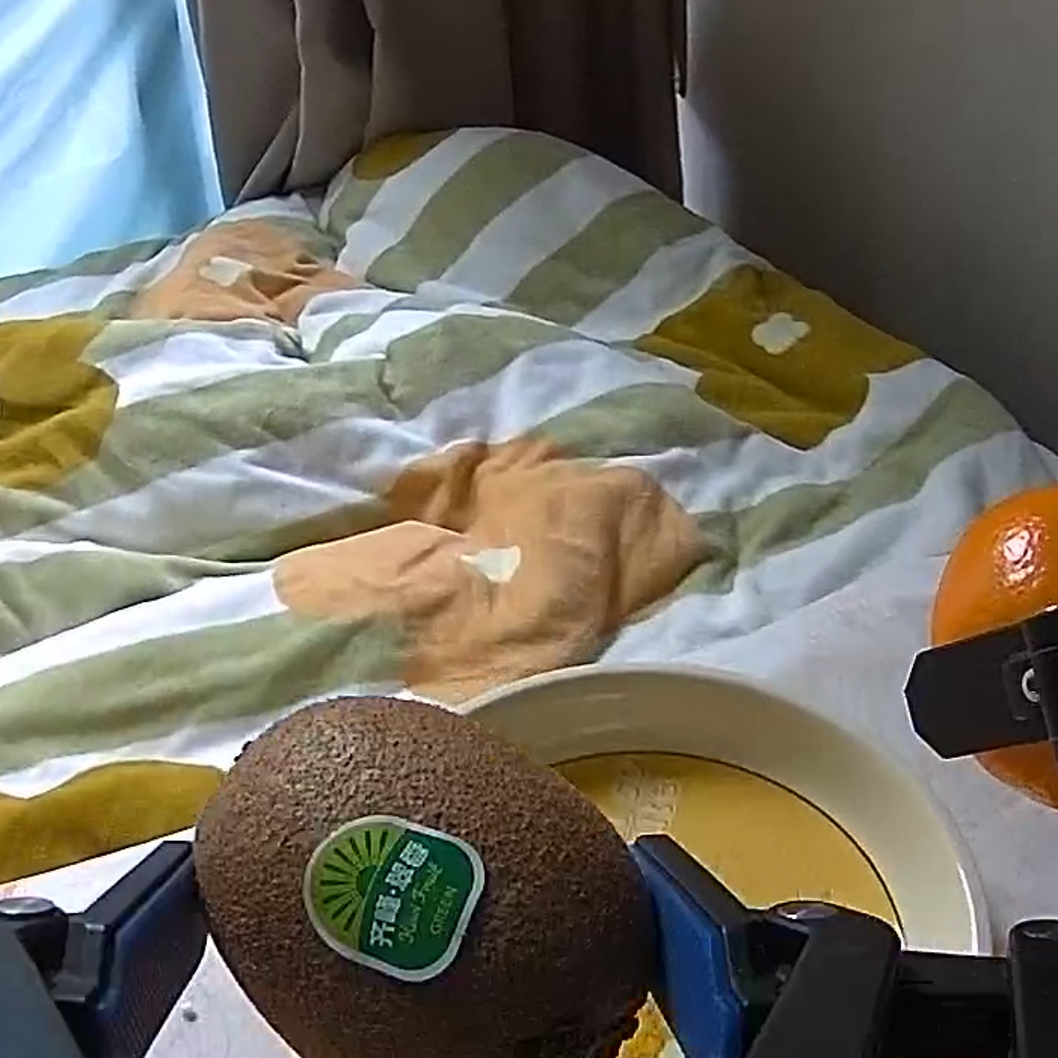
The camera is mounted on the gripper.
Input: Which is longer in reality, the kiwi or the green sticker?
Output: The kiwi
Input: Given that the green sticker won't move, must the cream plate located at column 775, row 797 go left or right to reach it?
Output: Left
Input: right or left: where does the cream plate located at column 775, row 797 have to go to get to the kiwi?
Output: Left
Input: Thinking about the kiwi, would the cream plate located at column 775, row 797 need to go farther away from the camera or closer to the camera to end up in the same spot?
Output: Closer
Input: If the robot picked up the green sticker and set it down at the cream plate located at column 775, row 797, would the object move farther from the camera or closer to the camera?
Output: Farther
